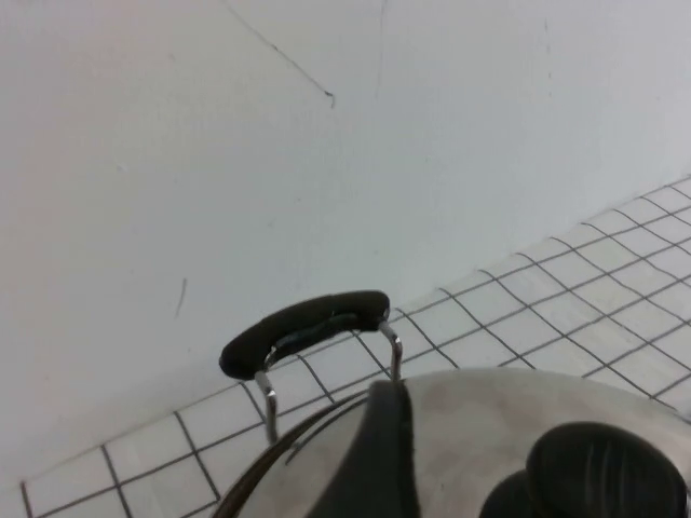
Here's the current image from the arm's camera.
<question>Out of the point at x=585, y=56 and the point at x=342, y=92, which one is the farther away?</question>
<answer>The point at x=585, y=56</answer>
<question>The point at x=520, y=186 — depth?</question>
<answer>58.3 cm</answer>
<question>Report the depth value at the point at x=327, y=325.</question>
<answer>30.8 cm</answer>
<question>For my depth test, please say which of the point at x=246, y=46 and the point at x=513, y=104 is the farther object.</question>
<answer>The point at x=513, y=104</answer>
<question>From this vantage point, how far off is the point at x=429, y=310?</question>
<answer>59.5 cm</answer>
